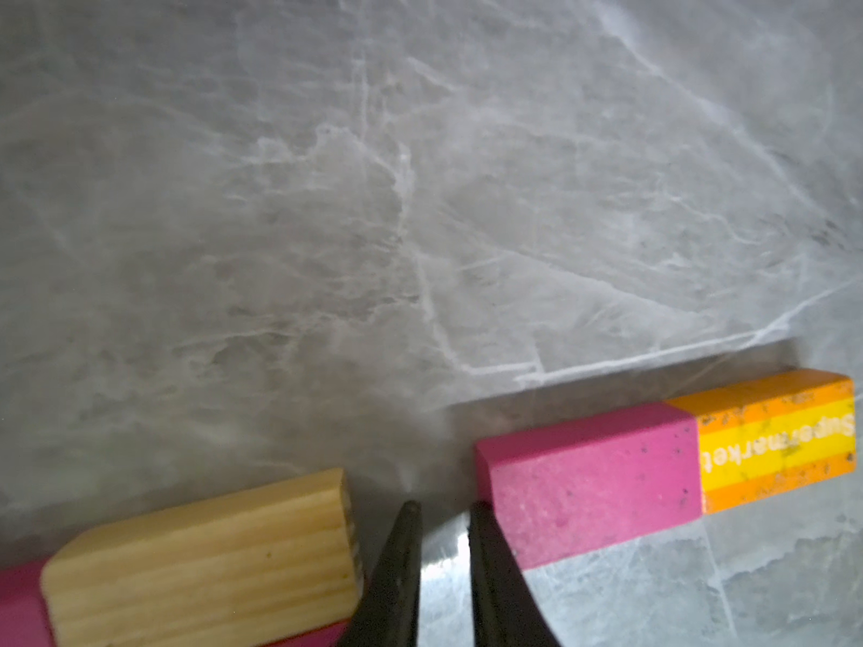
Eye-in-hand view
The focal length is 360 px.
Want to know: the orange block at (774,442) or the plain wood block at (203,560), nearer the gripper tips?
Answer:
the plain wood block
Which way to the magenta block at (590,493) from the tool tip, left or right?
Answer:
right
